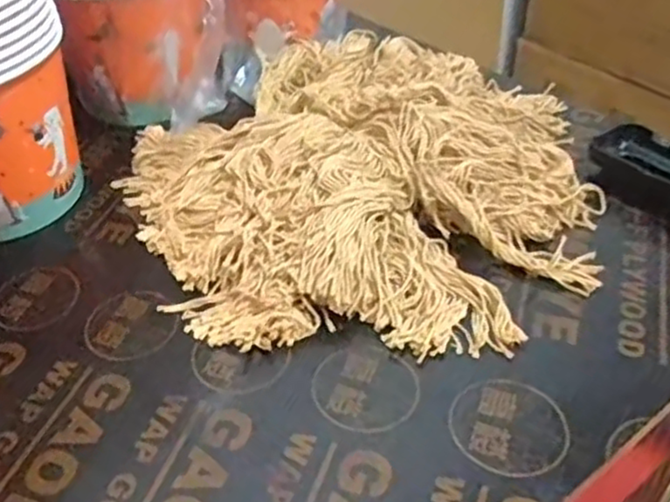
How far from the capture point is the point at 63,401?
0.409 m

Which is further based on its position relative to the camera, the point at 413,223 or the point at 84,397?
the point at 413,223

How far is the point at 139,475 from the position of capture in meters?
0.368

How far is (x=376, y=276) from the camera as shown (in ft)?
1.489

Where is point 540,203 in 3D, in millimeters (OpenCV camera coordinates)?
(147, -34, 506)

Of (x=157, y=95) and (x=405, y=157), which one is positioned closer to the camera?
(x=405, y=157)

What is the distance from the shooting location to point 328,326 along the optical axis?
44.5 cm

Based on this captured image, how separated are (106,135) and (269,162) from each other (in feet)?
0.714

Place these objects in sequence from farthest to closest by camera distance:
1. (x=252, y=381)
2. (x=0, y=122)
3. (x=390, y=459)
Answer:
(x=0, y=122) > (x=252, y=381) > (x=390, y=459)

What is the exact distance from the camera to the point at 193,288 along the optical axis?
1.551ft

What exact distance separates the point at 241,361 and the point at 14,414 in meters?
0.142

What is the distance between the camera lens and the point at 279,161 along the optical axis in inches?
19.94

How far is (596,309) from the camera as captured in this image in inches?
17.83

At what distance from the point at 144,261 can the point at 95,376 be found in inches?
4.23

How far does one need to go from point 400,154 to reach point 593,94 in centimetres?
118.6

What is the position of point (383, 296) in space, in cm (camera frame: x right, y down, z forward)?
(3.1, 3.0, 45.1)

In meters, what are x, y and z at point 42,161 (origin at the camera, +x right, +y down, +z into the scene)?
(-0.224, -0.068, 0.505)

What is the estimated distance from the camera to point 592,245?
501 millimetres

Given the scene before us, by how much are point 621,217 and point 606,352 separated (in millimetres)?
137

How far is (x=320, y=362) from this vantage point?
42.7 cm

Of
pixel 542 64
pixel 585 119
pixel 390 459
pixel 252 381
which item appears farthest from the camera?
pixel 542 64

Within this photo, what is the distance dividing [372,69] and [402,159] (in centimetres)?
16.1

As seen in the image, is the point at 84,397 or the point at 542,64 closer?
the point at 84,397
